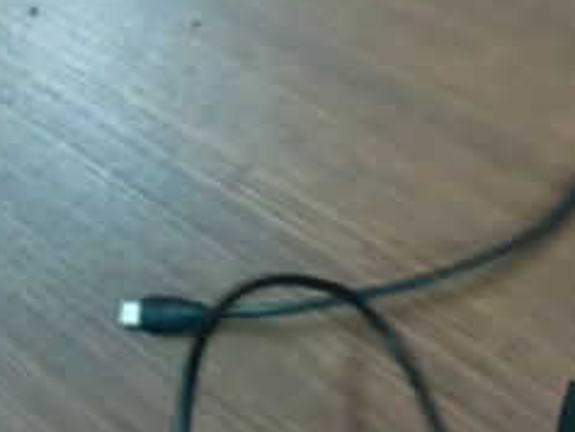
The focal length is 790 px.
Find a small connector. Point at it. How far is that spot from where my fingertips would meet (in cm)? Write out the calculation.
Where the fingertips would meet: pixel (192, 420), depth: about 9.5 cm
Small connector: pixel (166, 316), depth: about 24.4 cm
Forward = object depth - fingertip depth = 24.4 - 9.5 = 14.9 cm
Right of the fingertips: about -0.8 cm
Down from the fingertips: about 2.3 cm
Distance = sqrt(forward^2 + right^2 + down^2) = sqrt(14.9^2 + (-0.8)^2 + 2.3^2) = 15.1 cm
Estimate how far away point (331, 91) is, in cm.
25.8
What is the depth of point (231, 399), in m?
0.236
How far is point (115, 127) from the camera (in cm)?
27.3
